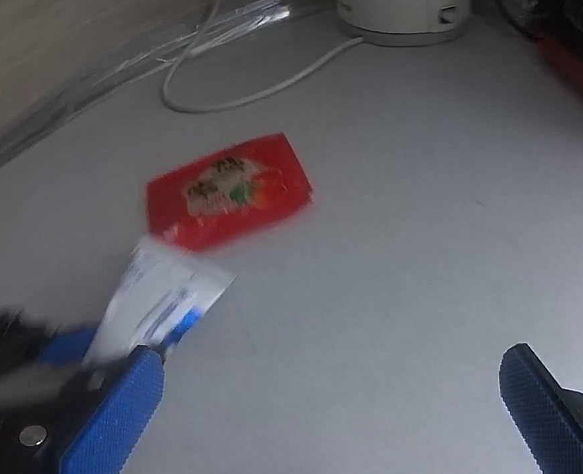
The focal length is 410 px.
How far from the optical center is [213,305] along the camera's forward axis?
23.3 cm

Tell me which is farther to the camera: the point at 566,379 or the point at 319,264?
the point at 319,264

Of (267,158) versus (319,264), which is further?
(267,158)

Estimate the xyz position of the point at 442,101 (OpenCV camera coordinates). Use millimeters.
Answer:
(119, -109, 300)

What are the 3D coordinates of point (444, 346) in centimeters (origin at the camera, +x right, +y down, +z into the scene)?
(7.6, 5.6, 19.1)

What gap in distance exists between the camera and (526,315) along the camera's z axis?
0.19 m

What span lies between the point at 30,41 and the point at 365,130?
0.37m

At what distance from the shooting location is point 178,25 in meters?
0.41

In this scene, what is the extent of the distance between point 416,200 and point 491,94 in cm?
13.7

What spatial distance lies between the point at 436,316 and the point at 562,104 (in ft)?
0.74

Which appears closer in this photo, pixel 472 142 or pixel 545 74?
pixel 472 142

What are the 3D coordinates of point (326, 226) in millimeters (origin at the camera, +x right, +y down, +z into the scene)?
(21, -6, 251)

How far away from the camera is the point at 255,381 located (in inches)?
7.94

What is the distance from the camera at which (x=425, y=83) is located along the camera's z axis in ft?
1.05

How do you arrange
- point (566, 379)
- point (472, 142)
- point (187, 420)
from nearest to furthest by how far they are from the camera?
point (566, 379) < point (187, 420) < point (472, 142)

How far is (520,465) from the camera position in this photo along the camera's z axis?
14.7cm

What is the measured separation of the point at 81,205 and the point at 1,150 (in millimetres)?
214

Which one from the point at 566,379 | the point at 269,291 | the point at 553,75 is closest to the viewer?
the point at 566,379

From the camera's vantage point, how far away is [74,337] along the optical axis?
0.19 m

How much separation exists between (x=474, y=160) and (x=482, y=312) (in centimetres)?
11.4

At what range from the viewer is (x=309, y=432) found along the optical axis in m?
0.18

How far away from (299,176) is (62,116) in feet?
1.08

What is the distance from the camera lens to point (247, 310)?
227mm
